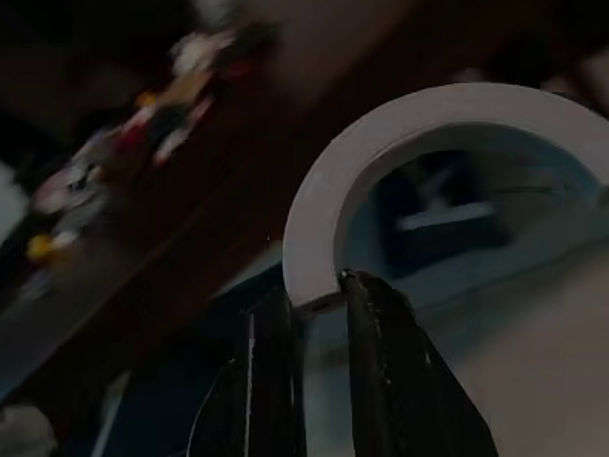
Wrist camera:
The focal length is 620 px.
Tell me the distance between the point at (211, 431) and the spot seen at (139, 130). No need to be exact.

roughly 0.76 meters

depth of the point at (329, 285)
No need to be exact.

roughly 0.10 meters

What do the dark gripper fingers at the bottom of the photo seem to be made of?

black plastic or rubber

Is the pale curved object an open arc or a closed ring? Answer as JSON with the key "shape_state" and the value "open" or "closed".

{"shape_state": "open"}

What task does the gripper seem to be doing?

holding or moving a pale curved piece

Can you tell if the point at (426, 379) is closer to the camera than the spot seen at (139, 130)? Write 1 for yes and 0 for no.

1

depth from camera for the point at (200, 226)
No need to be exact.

roughly 0.53 meters

